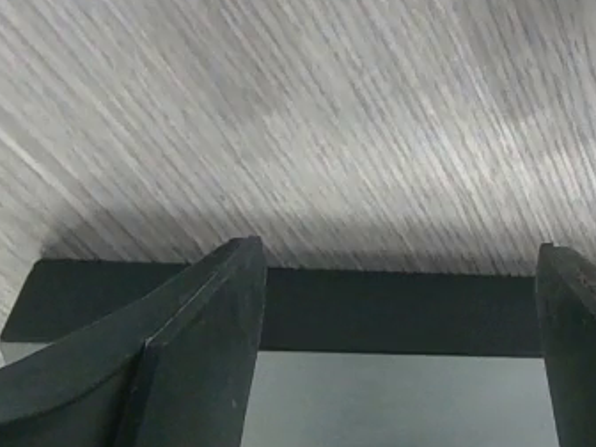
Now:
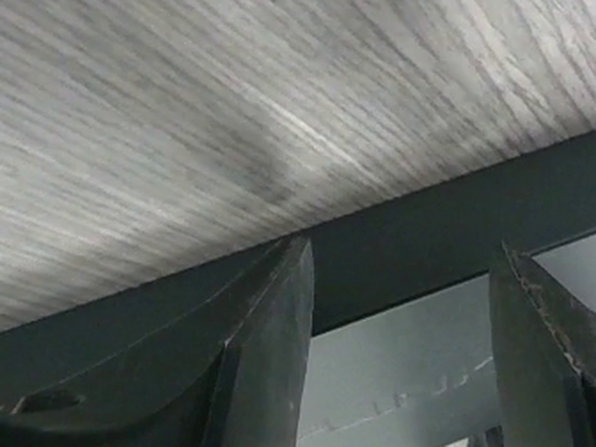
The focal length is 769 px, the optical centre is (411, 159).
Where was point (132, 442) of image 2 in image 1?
on the gripper
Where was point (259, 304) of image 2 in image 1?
on the gripper
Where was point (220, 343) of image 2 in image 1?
on the gripper
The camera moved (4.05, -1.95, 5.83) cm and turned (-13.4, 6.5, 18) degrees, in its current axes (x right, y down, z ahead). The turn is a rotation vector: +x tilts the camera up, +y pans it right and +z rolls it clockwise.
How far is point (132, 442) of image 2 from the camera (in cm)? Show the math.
Match in image 1: it moves with the camera, so can't triangulate
Depth ≈ 5.5 cm
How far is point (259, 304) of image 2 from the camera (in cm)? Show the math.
Match in image 1: it moves with the camera, so can't triangulate
Depth ≈ 10.5 cm
